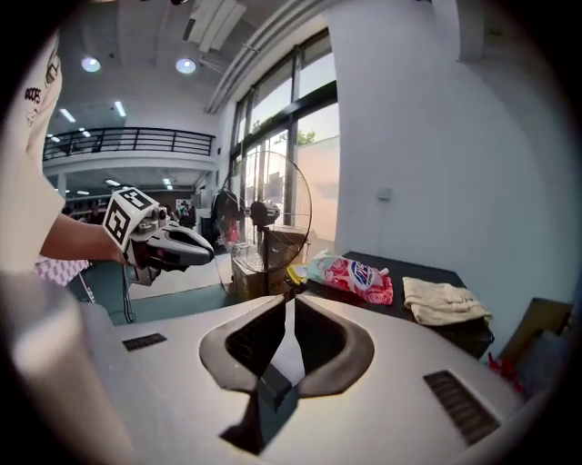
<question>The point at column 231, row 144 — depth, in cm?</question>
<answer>352.7</answer>
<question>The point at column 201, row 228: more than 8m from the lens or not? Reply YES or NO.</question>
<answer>NO</answer>
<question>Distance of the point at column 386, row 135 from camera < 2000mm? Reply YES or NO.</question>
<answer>YES</answer>
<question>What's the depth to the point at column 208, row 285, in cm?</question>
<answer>166.2</answer>
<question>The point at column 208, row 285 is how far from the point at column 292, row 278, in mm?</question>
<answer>1329</answer>
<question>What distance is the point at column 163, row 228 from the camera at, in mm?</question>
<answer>194</answer>
